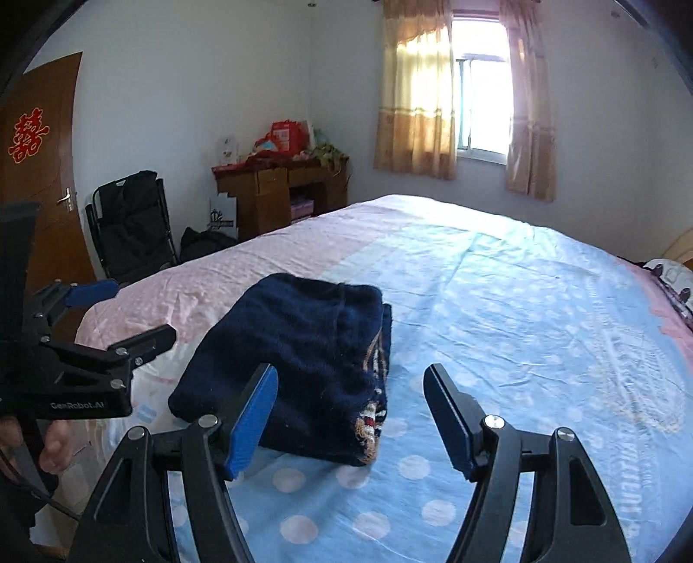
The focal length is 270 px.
- What is the depth value of the cluttered wooden desk at (277, 195) in centimeters? Answer in JSON.
- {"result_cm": 177.9}
- How far is the folding chair at (130, 225) from where the picture was taken in centimeters? Answer in JSON.
- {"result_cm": 118.8}
- How far into the scene is pixel (178, 250), counting from the camera in centimeters? Answer in JSON.
- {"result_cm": 170.0}
